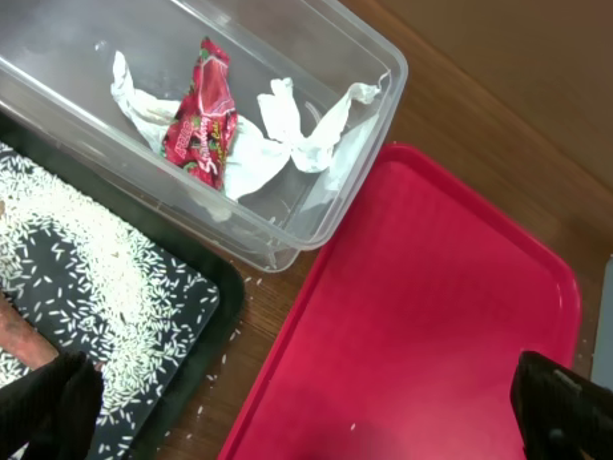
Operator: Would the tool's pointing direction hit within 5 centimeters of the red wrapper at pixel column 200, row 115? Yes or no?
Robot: No
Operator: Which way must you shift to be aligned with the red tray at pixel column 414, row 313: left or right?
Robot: Right
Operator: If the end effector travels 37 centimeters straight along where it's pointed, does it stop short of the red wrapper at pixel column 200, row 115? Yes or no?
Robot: No
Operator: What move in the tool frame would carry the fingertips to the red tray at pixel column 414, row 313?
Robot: Right by 10.1 centimeters, down by 18.3 centimeters, forward by 25.6 centimeters
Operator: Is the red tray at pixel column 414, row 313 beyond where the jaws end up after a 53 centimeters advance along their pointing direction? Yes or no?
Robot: No
